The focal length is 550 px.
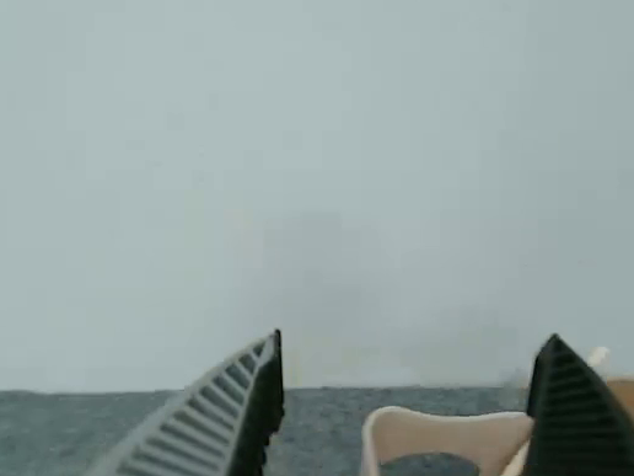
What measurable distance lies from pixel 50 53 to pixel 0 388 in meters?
0.24

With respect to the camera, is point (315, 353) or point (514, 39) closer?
point (514, 39)

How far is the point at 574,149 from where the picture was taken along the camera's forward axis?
0.36 meters

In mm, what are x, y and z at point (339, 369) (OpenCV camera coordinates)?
(18, 104, 437)

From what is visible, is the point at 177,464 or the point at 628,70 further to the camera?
the point at 628,70

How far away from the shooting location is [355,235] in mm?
373

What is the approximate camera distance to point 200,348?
407 mm

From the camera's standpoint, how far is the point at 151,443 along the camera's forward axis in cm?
8.6

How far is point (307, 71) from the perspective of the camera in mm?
311

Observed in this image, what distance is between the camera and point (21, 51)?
285mm

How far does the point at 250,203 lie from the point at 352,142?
7.4cm

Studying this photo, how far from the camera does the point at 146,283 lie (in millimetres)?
370

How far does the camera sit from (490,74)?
1.076 feet

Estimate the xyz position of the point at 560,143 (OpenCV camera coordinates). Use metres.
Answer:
(0.159, -0.062, 0.358)

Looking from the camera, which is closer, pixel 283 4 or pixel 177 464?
pixel 177 464

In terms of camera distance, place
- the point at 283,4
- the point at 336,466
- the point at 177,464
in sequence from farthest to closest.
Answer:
the point at 336,466, the point at 283,4, the point at 177,464

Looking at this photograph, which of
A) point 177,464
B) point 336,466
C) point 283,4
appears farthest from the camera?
point 336,466

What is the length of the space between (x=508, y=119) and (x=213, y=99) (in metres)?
0.18

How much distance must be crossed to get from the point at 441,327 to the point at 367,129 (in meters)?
0.18

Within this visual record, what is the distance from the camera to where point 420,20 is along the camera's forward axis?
12.05 inches

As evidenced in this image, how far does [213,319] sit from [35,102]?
176 mm

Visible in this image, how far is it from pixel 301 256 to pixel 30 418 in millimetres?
213

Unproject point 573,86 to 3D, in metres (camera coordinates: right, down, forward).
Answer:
(0.158, -0.093, 0.340)
